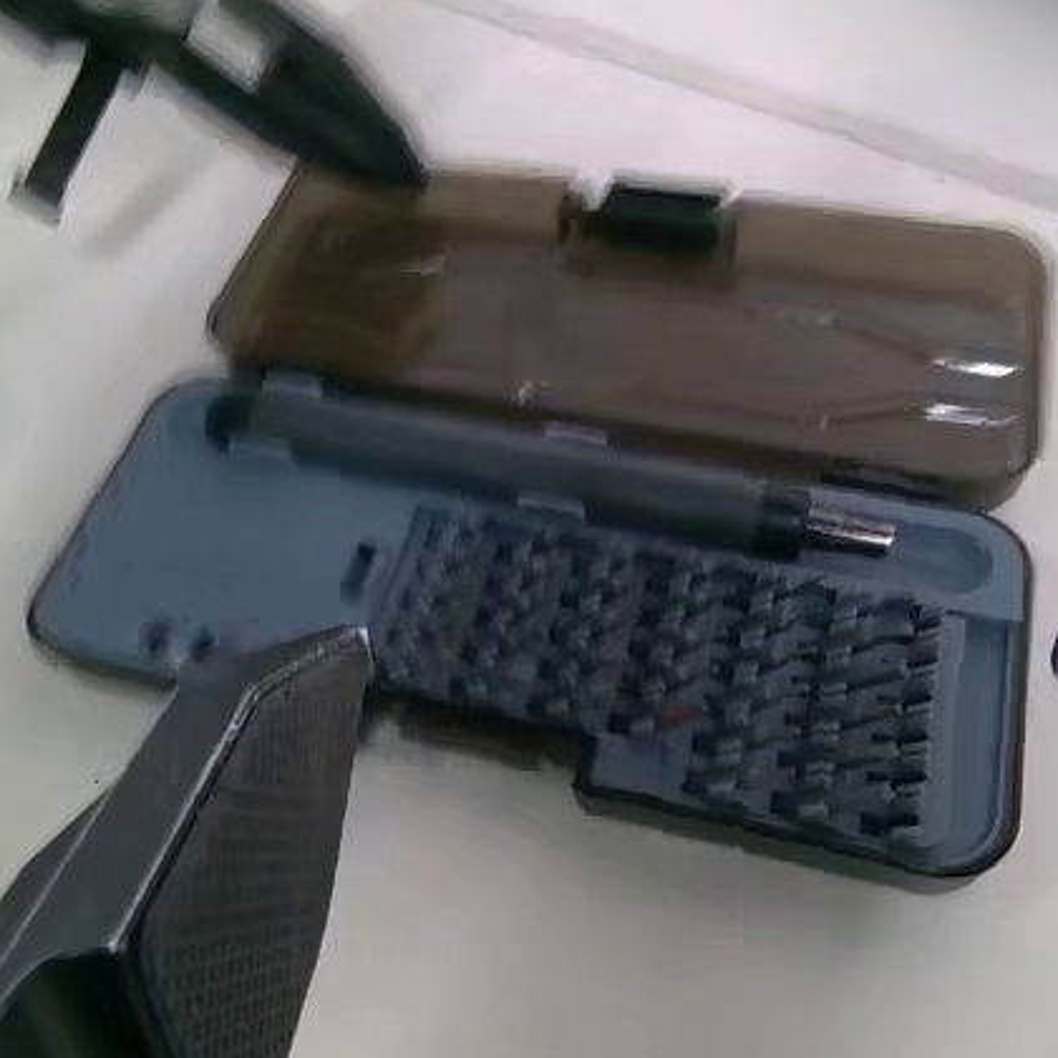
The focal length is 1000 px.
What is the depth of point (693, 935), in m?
0.181
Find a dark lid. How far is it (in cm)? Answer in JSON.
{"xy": [809, 341], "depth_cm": 24.5}
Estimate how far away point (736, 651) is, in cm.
20.2
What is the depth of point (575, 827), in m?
0.192
